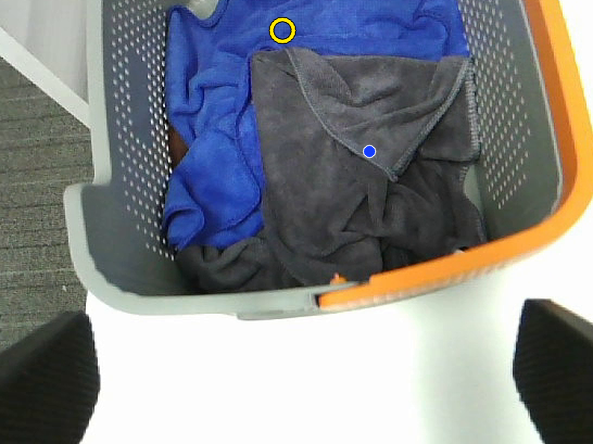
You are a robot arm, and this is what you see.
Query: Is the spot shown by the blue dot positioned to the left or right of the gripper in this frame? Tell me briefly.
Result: Right.
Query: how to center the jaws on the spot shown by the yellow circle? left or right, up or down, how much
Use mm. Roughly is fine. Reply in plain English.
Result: Needs 11 mm left and 48 mm up to point at the spot shown by the yellow circle.
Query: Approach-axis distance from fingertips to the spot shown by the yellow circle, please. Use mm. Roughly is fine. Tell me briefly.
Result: About 372 mm.
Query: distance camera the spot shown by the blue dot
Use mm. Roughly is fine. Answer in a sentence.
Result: The camera is 406 mm from the spot shown by the blue dot.
